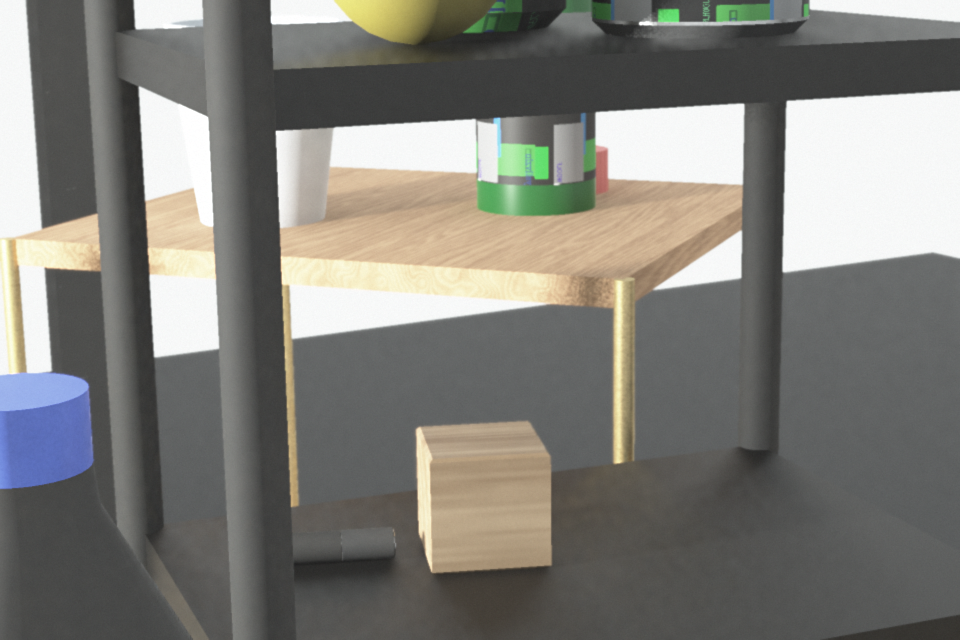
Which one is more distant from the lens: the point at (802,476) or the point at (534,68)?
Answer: point at (802,476)
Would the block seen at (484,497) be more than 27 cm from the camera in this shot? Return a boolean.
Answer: true
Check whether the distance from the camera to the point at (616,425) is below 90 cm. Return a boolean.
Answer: true
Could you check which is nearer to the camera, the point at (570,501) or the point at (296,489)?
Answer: point at (570,501)
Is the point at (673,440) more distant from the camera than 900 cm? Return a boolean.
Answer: false
